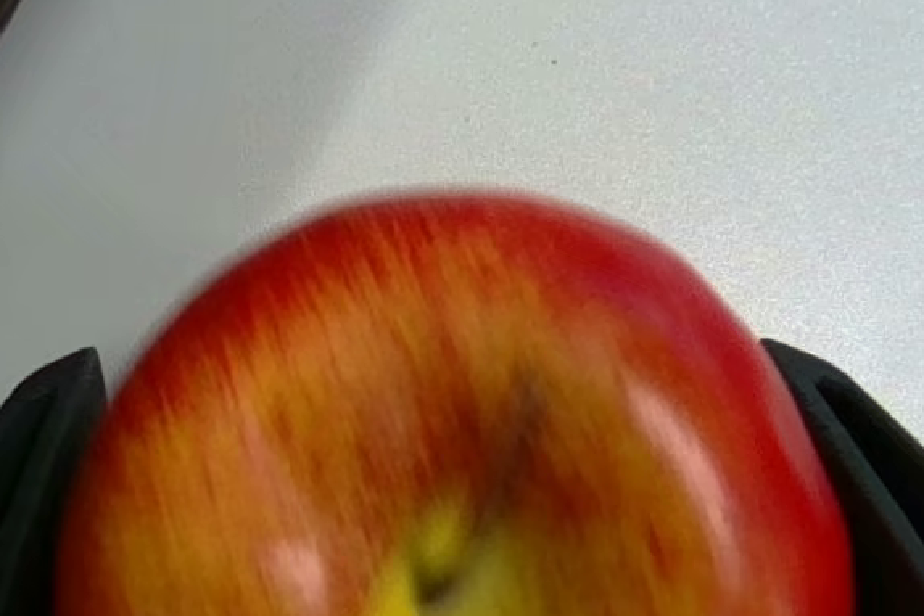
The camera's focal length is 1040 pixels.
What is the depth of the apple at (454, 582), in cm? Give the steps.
True span ≈ 6.4 cm
Opposite edges: (57, 582), (850, 582)
Apparent span = 850 - 57 = 793 px
Distance from the camera = focal length × true span / apparent span = 1040 × 6.4 / 793 = 8.4 cm
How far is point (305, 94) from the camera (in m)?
0.160
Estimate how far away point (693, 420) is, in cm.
7.8
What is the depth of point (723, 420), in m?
0.079
